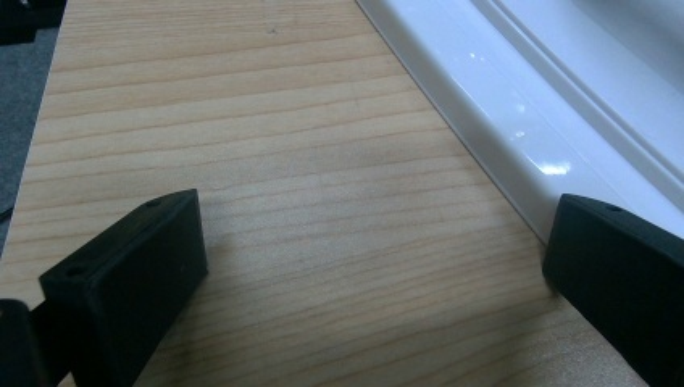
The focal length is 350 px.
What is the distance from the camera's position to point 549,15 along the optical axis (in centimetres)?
13.9

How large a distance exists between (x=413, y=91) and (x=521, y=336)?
0.277 ft

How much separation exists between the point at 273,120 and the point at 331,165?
27mm

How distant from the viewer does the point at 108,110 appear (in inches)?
4.78

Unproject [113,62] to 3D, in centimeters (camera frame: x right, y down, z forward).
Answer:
(-8.6, -5.0, 13.0)

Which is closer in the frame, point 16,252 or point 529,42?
point 16,252

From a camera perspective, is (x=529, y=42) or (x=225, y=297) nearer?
(x=225, y=297)

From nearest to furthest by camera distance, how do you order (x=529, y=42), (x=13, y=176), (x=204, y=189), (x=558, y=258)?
(x=558, y=258) < (x=204, y=189) < (x=529, y=42) < (x=13, y=176)

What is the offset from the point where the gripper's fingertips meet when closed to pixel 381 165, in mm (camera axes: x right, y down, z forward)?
(3, -17, 0)

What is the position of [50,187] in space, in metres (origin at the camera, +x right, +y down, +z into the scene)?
(-0.092, -0.002, 0.109)

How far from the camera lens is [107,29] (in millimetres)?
137

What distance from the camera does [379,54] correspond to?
0.434 feet

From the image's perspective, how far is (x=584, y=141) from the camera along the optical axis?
104mm

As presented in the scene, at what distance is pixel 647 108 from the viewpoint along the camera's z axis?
12.0 cm

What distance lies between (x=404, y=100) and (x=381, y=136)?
17 millimetres

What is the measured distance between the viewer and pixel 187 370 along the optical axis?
89 millimetres

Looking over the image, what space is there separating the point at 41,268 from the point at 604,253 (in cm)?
14.4

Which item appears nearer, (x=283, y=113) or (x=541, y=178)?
(x=541, y=178)

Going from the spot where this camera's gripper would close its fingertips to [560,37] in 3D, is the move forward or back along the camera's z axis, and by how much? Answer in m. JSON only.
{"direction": "forward", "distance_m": 0.021}

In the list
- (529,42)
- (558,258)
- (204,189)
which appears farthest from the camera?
(529,42)

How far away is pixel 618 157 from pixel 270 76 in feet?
0.376

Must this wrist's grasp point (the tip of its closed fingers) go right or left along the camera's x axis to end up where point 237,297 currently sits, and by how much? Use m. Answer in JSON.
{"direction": "left", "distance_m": 0.038}

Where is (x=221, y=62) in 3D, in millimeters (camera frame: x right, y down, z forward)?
(-45, -49, 131)

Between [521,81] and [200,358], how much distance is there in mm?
134

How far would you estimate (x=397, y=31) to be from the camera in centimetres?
13.4

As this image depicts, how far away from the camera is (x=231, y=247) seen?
0.103m

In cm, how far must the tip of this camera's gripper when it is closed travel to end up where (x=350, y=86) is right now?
4.8
